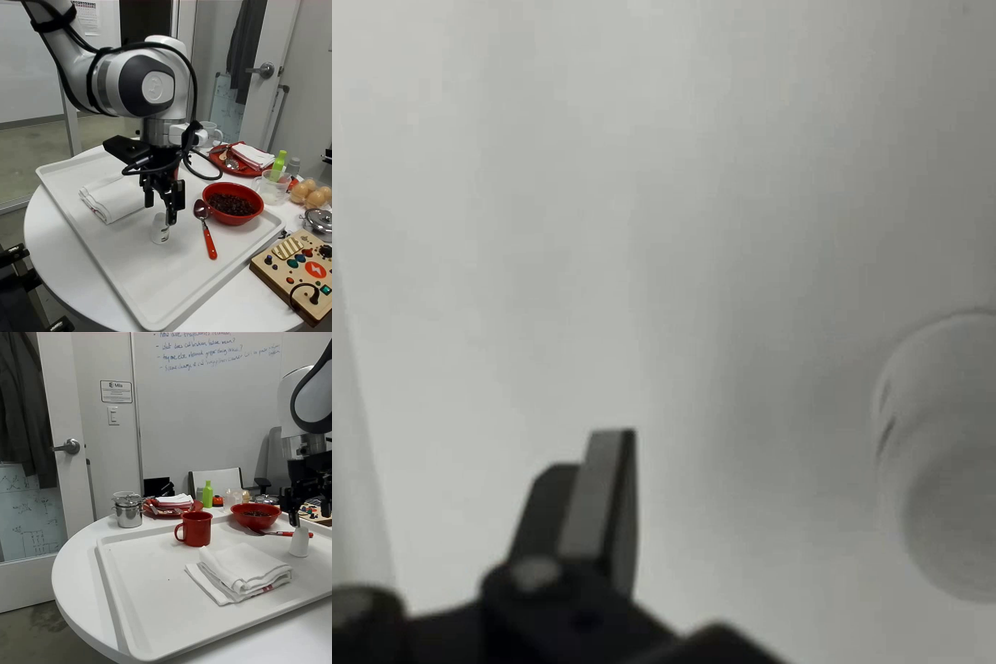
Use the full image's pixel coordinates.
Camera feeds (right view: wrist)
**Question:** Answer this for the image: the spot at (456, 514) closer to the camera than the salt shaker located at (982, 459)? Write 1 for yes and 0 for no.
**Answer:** 0

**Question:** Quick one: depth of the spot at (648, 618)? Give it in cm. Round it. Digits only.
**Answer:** 11

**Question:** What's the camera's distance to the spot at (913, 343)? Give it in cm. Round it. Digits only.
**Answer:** 23

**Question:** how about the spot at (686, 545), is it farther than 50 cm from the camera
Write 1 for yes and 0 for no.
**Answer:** 0

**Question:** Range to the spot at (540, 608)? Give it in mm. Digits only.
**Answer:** 110

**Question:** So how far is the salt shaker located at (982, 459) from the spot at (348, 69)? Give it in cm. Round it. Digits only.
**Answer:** 18

